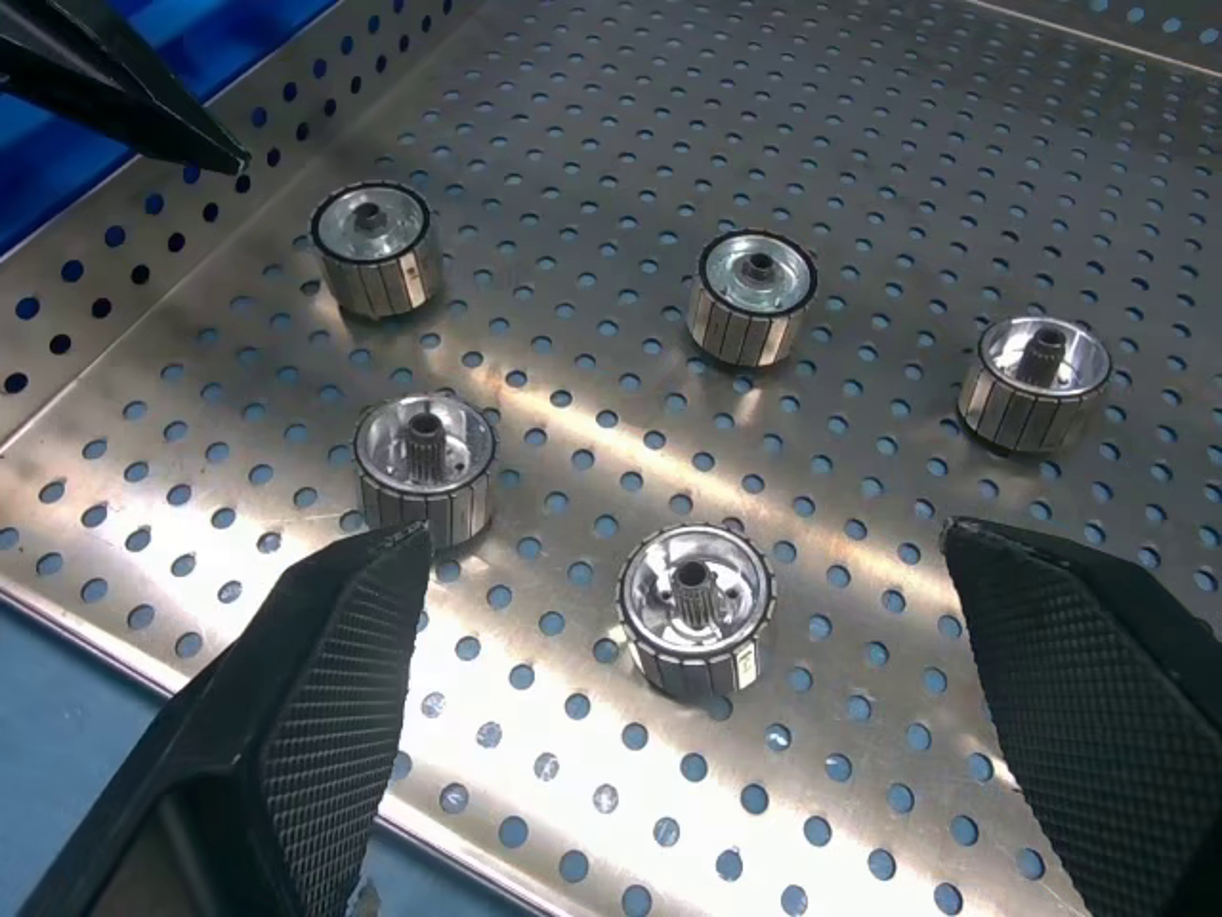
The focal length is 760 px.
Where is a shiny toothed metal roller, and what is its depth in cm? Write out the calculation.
Position in the image: (1037, 377)
Endpoints: (975, 363), (1094, 409)
Size in the image = √((1094 − 975)² + (409 − 363)²) = 128 px
Actual size ≈ 3.6 cm
Distance from the camera = focal length × actual size ÷ size in the image = 760 × 3.6 ÷ 128 = 21.4 cm
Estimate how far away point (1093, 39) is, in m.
0.363
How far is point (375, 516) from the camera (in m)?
0.204
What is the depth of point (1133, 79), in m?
0.352
